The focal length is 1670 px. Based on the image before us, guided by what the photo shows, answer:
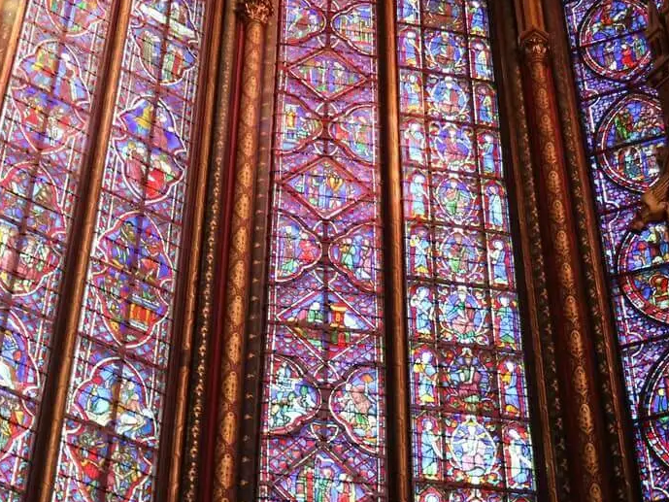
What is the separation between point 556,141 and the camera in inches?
486

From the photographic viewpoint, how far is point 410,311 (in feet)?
38.2

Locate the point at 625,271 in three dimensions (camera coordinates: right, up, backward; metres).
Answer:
(2.07, -0.14, -11.95)

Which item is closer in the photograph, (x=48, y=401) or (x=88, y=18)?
(x=48, y=401)

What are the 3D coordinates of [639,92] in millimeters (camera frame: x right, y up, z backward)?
(2347, 1220, -12852)

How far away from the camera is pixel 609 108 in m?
12.9

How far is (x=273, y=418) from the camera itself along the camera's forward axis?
426 inches

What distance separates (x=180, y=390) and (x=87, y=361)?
615 millimetres

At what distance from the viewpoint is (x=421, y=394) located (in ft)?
36.9

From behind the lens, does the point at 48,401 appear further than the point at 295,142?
No

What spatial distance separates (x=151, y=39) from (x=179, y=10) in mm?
510

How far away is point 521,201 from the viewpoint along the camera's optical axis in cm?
1235

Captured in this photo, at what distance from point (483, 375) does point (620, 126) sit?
2.51 m

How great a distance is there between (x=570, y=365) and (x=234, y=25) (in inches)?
153

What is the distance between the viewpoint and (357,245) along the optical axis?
12.0m

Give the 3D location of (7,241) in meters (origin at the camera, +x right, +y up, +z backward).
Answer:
(-2.06, 0.06, -10.51)

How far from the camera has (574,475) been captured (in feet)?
34.5

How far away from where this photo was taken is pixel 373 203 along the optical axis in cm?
1226

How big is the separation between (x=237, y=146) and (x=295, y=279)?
1111 millimetres

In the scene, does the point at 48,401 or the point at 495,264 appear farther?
the point at 495,264

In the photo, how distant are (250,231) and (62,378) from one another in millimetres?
1979
